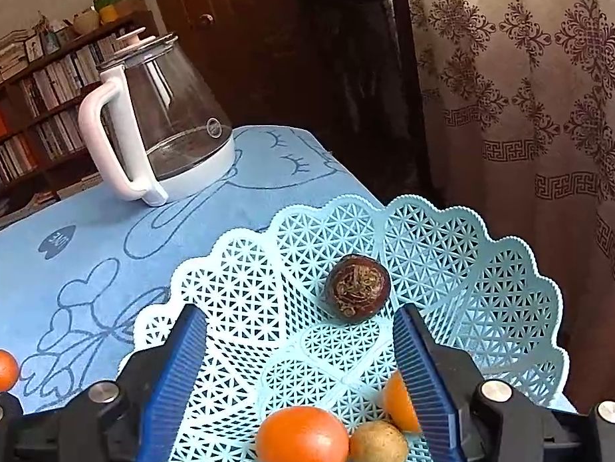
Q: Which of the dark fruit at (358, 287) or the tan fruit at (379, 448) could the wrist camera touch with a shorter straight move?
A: the tan fruit
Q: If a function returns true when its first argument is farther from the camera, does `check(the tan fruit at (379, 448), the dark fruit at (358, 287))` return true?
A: no
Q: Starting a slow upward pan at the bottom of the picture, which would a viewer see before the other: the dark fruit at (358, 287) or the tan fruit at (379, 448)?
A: the tan fruit
